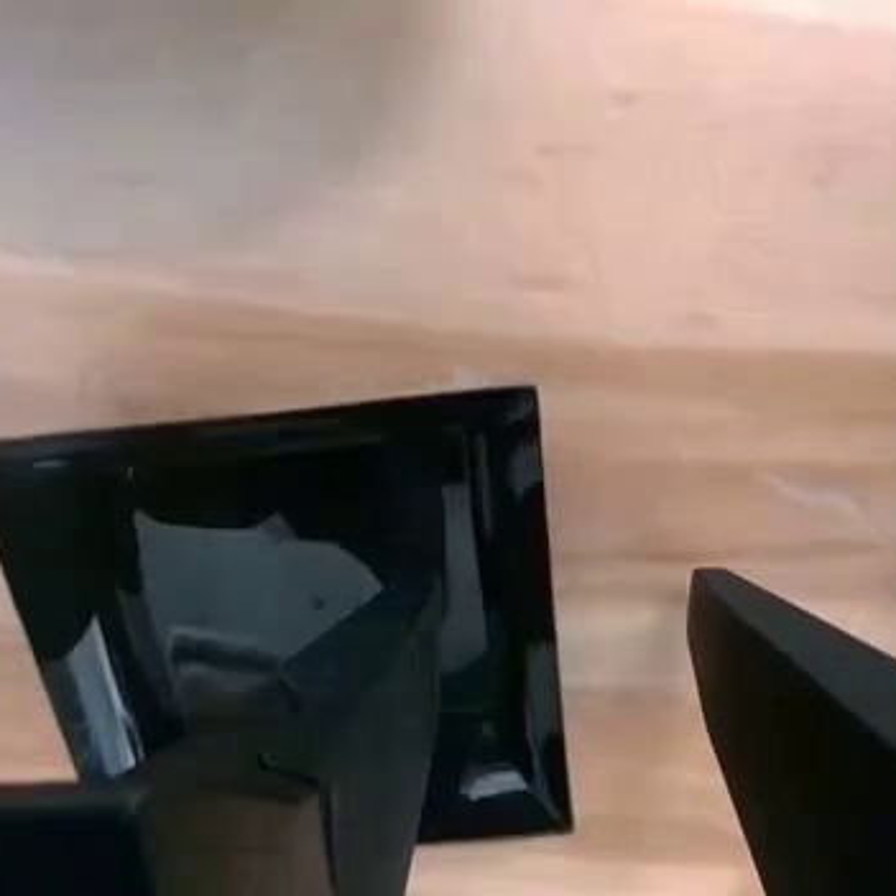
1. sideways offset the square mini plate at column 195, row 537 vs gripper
left 5.1 centimeters
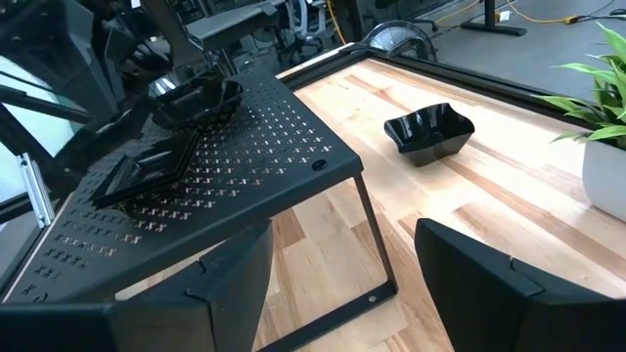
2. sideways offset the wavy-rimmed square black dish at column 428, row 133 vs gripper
right 12.7 centimeters
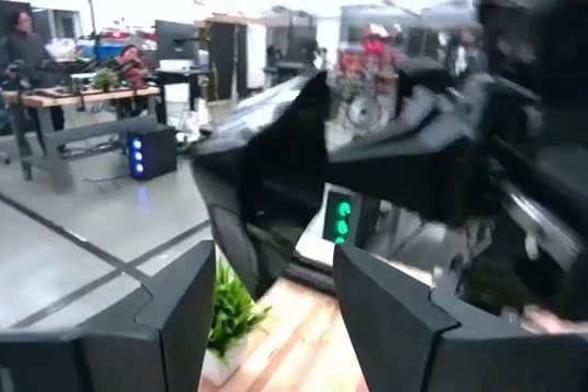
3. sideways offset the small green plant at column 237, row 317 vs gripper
left 2.5 centimeters
